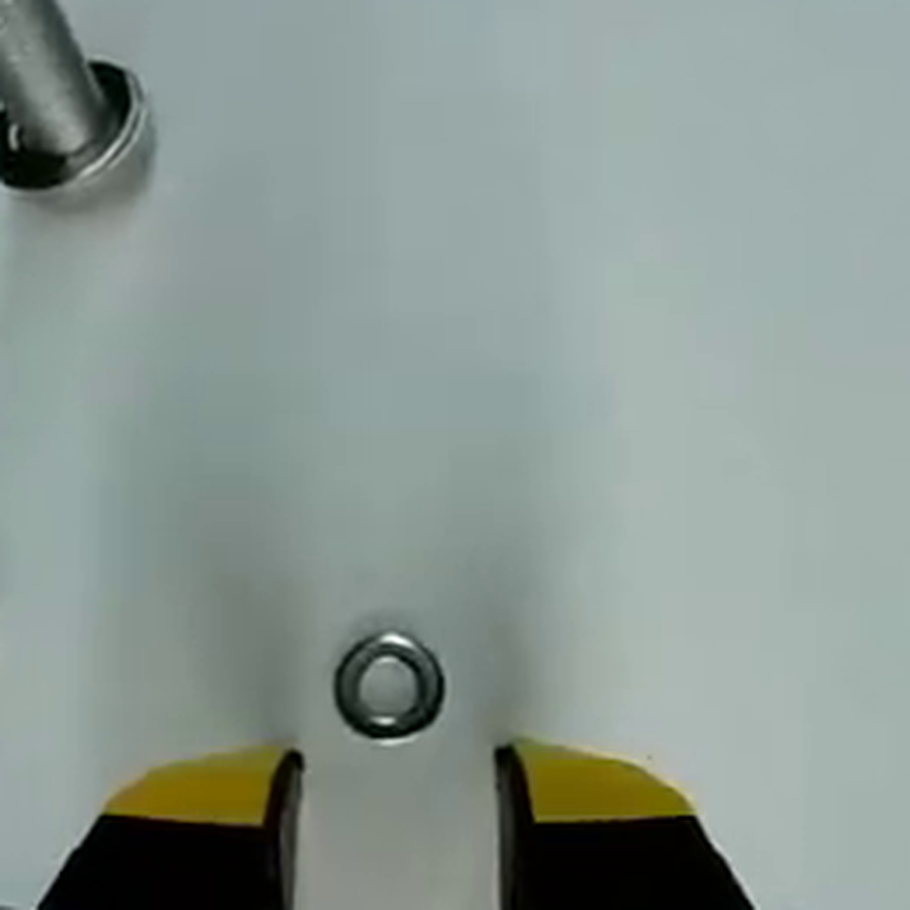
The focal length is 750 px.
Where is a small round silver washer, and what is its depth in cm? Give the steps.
Pixel: (369, 666)
Endpoints: (334, 686), (442, 686)
Span in the image = 442 - 334 = 108 px
Physical span ≈ 2.0 cm
Depth = focal length · physical span / span in the image = 750 · 2.0 / 108 = 13.9 cm
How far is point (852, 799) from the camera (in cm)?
11.8
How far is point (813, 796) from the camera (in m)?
0.119
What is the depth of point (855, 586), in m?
0.131
